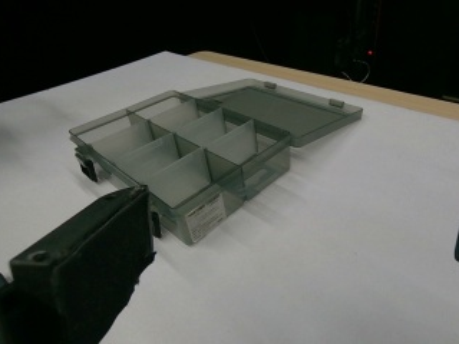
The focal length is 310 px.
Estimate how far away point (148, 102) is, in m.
0.375
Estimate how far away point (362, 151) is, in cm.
32.6
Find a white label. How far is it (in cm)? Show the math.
Position in the image: (205, 217)
Edge pixels: (188, 230), (222, 204)
Apparent size = √((222 − 188)² + (230 − 204)²) = 43 px
Actual size ≈ 3.3 cm
Distance from the camera = focal length × actual size / apparent size = 310 × 3.3 / 43 = 23.8 cm
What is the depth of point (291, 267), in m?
0.219
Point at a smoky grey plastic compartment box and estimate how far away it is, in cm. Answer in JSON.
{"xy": [205, 125], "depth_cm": 33.1}
